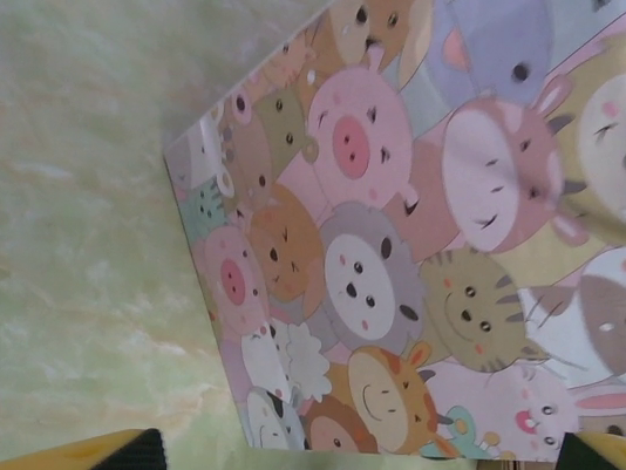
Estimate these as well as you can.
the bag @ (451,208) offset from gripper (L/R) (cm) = 3.5 to the right
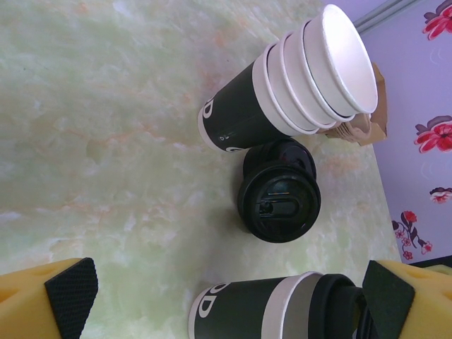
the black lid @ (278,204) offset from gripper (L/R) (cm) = 4.9 to the right
